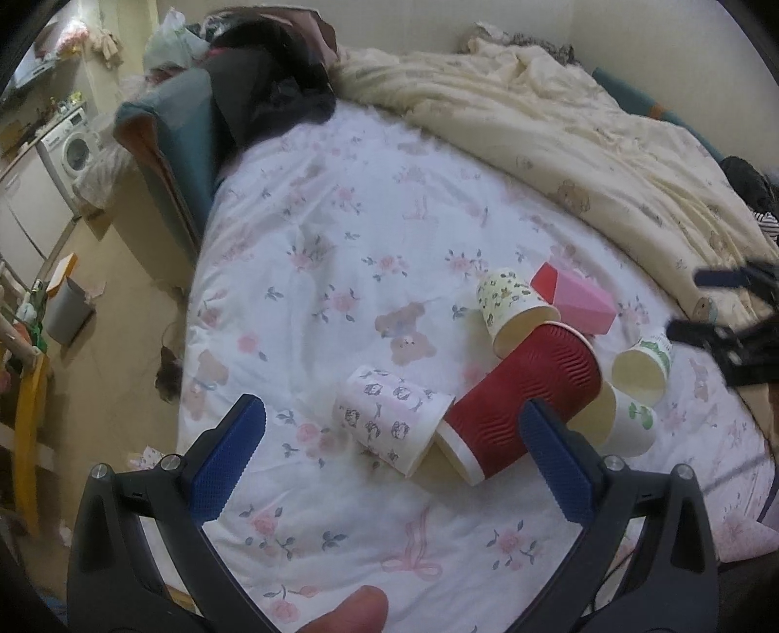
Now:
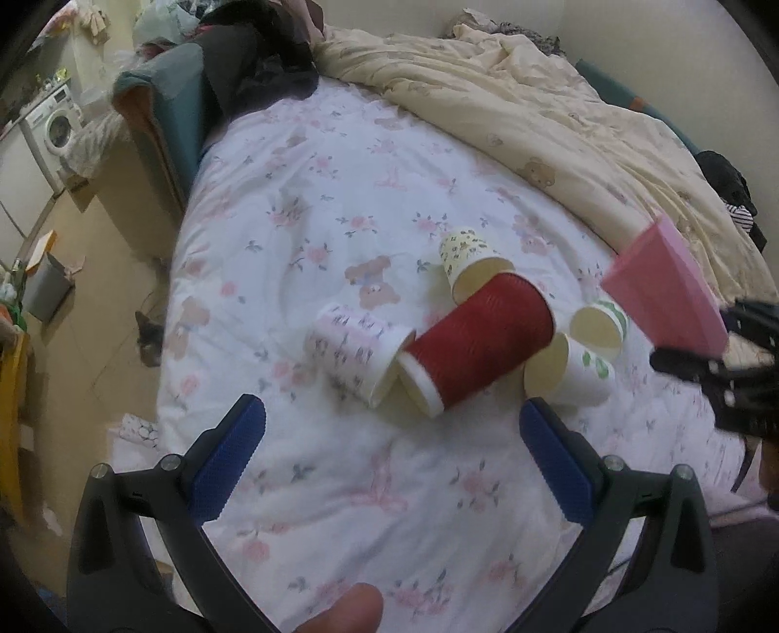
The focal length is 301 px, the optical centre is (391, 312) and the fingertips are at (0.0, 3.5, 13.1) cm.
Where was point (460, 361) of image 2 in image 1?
[502, 424]
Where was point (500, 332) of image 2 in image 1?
[545, 389]
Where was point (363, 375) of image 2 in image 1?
[400, 451]
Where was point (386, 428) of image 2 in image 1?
[421, 495]
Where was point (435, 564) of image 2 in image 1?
[468, 622]
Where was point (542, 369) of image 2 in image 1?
[588, 426]
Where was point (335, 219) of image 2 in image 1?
[361, 260]
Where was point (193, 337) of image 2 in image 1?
[211, 396]
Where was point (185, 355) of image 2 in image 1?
[203, 415]
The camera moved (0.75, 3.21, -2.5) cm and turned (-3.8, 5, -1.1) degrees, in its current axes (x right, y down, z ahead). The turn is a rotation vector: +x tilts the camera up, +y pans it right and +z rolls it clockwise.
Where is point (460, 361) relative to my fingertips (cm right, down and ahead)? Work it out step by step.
Same point in image 1: (502, 424)
Lens distortion: too large to triangulate
Depth by eye ≈ 21.6 cm
Right of the camera ≈ 5.1 cm
Down from the camera ≈ 3.6 cm
From the fingertips = (right, down, depth) − fingertips = (5.1, 3.6, 21.6) − (0.0, 3.5, 13.1) = (5.1, 0.1, 8.5) cm
Is that point where the fingertips would close? no
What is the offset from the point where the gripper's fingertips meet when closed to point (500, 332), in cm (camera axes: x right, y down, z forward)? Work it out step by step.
Same point in image 1: (545, 389)
Lens distortion: too large to triangulate
Depth by eye ≈ 22.2 cm
Right of the camera ≈ 8.5 cm
Down from the camera ≈ 1.5 cm
From the fingertips = (right, down, depth) − fingertips = (8.5, 1.5, 22.2) − (0.0, 3.5, 13.1) = (8.5, -2.0, 9.1) cm
Is that point where the fingertips would close? no
